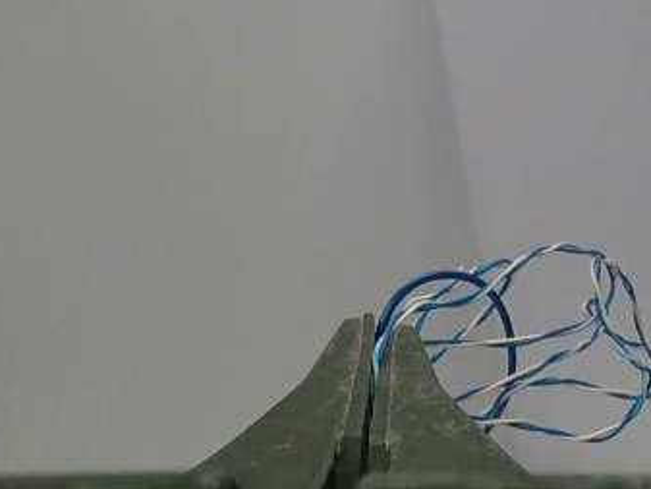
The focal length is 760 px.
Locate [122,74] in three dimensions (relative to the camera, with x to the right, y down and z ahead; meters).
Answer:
(-0.170, -0.144, 0.663)

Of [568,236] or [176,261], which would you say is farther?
[568,236]

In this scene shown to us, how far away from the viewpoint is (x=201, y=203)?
0.72 meters

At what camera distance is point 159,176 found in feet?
2.27

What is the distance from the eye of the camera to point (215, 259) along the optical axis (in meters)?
0.74

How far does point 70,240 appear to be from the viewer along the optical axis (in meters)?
0.64

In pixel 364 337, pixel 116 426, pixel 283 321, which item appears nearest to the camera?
pixel 364 337

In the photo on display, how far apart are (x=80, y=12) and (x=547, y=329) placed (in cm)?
68.9

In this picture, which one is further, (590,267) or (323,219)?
(590,267)

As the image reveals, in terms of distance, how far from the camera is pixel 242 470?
0.257 feet

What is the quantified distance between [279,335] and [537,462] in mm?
523

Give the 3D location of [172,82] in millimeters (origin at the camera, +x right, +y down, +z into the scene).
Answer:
(-134, -145, 695)

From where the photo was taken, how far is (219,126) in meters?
0.73

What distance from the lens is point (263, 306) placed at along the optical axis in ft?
2.57

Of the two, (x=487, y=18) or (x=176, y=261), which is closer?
(x=176, y=261)

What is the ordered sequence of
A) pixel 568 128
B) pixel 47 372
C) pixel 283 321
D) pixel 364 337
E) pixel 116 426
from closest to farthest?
pixel 364 337
pixel 47 372
pixel 116 426
pixel 283 321
pixel 568 128

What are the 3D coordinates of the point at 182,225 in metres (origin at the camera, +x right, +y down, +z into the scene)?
(-0.129, -0.017, 0.712)

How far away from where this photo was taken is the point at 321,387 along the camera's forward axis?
0.11m

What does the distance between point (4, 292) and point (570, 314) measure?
0.67 metres

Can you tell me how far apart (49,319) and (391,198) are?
16.65 inches

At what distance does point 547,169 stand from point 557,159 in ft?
0.06

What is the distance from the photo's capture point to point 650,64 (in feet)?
2.58

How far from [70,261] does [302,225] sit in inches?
9.92
